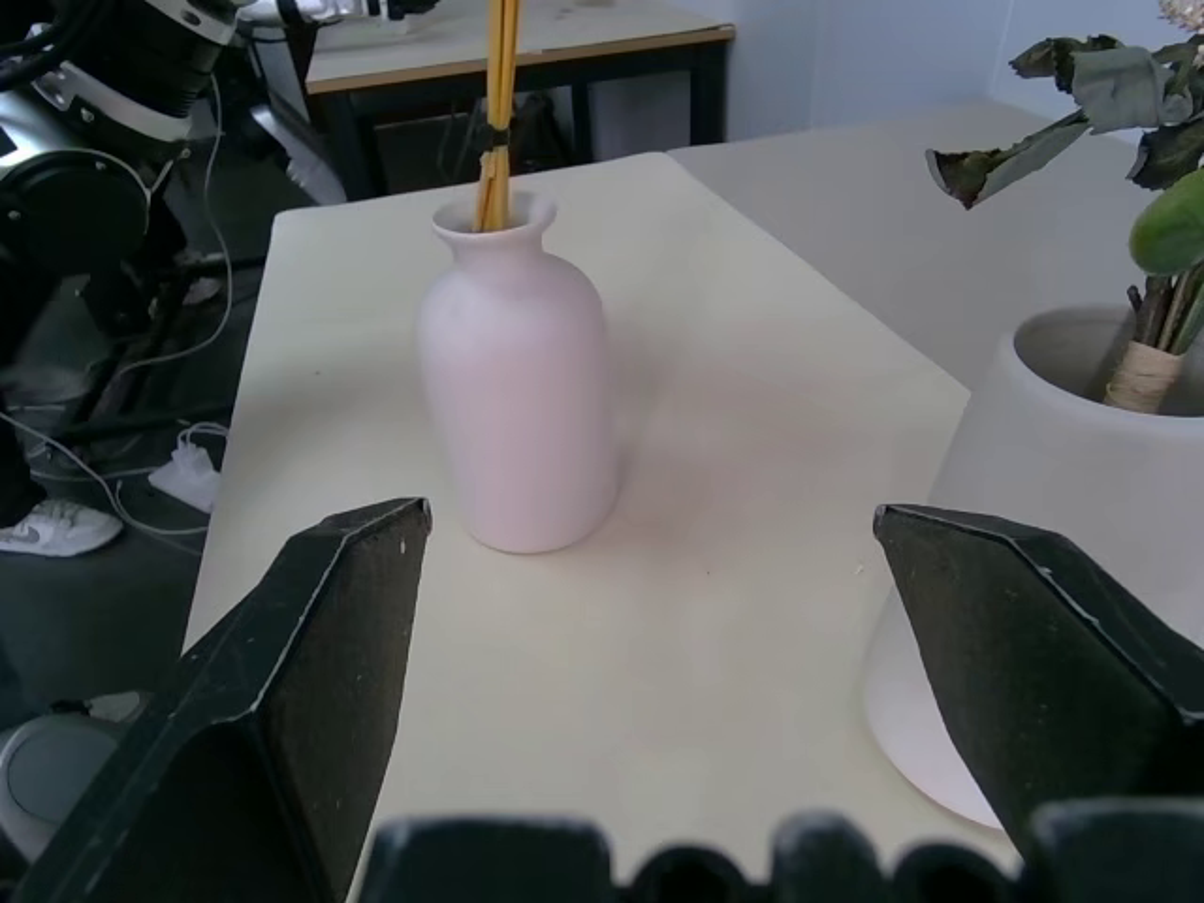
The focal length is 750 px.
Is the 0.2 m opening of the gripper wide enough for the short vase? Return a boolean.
true

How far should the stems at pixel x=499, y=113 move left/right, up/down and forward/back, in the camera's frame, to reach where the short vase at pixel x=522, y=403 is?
right: 0.005 m, down: 0.096 m, forward: 0.025 m

